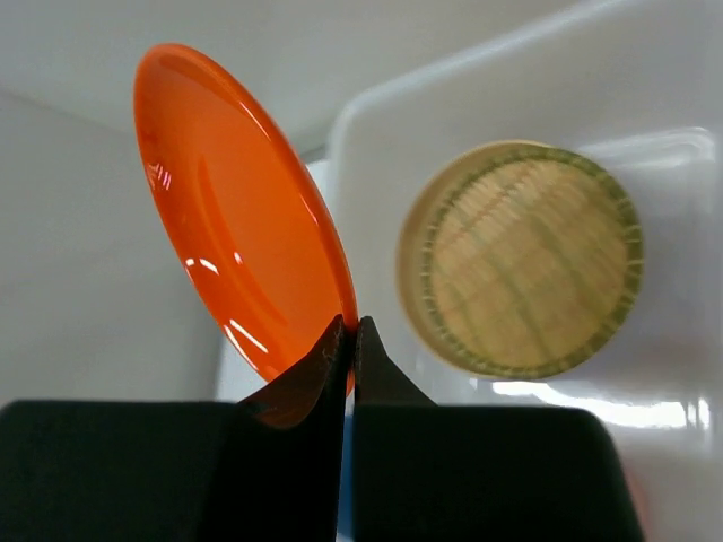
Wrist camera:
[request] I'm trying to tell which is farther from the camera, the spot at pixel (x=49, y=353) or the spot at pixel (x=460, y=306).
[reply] Looks like the spot at pixel (x=49, y=353).
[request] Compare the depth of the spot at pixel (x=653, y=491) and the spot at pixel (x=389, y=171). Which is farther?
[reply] I think the spot at pixel (x=389, y=171).
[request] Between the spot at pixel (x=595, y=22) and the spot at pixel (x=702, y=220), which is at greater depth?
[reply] The spot at pixel (x=702, y=220), by depth.
